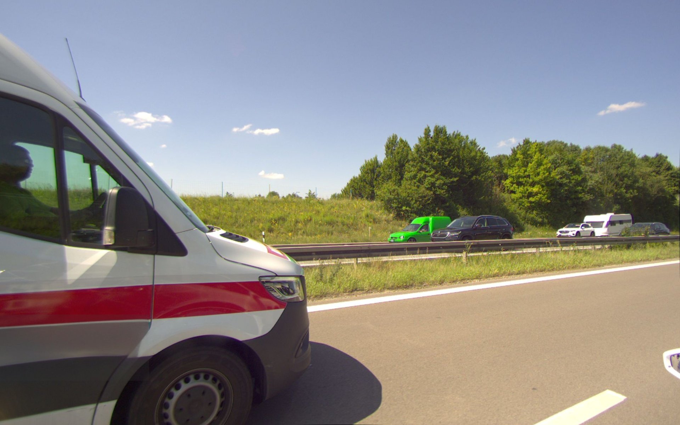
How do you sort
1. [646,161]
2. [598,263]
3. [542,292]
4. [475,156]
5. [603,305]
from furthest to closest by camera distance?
[646,161] → [475,156] → [598,263] → [542,292] → [603,305]

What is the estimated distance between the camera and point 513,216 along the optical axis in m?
48.4

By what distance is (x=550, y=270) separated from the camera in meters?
9.79

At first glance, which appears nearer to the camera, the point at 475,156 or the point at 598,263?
the point at 598,263

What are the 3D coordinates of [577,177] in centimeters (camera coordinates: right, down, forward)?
(3764, -580, 5599)

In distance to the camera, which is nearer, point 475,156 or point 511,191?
point 475,156

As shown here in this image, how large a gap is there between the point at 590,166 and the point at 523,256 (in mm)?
69223

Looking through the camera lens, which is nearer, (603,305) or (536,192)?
(603,305)

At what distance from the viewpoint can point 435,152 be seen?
4246cm

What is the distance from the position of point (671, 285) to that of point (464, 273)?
4.43 meters

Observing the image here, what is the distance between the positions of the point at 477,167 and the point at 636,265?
35077mm

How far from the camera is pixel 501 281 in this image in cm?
802

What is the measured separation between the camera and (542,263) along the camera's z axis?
34.0 ft

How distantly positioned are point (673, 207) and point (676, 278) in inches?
3580

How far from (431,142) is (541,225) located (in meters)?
20.4

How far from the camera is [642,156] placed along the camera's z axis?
69.6 meters

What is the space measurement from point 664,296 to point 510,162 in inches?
2121

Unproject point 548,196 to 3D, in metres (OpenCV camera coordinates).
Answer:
(31.01, -2.69, 52.58)

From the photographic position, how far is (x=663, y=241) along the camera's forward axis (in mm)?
18579

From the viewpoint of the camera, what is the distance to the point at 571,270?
9.74 meters

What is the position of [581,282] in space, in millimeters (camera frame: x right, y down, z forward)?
(5377, 1462, 7846)

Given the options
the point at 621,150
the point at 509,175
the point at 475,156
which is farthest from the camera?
the point at 621,150

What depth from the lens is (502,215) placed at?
47.3m
